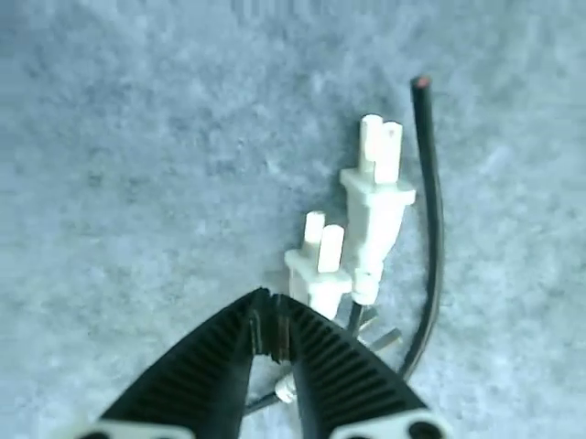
the spot at pixel (146, 59) range from camera = 4 inches
the spot at pixel (502, 150) range from camera = 5 inches
the spot at pixel (64, 290) range from camera = 6 inches
the spot at pixel (496, 32) range from camera = 4 inches
the spot at pixel (101, 369) range from camera = 7 inches
